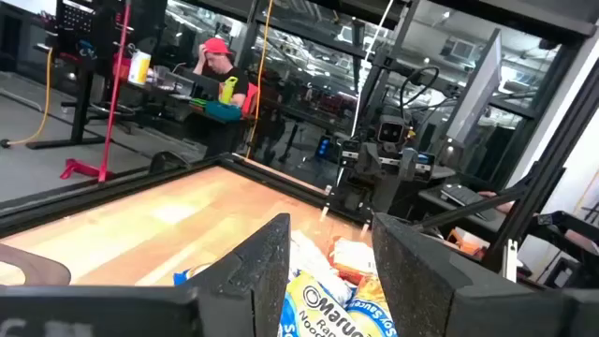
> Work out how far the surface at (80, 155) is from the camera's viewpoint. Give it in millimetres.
~2457 mm
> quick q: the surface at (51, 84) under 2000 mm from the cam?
No
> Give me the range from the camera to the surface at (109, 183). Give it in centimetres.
~47.6 cm
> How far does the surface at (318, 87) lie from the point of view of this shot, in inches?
~137.8 in
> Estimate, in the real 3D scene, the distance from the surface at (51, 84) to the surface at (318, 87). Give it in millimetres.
~3013 mm
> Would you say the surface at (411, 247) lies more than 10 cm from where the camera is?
No
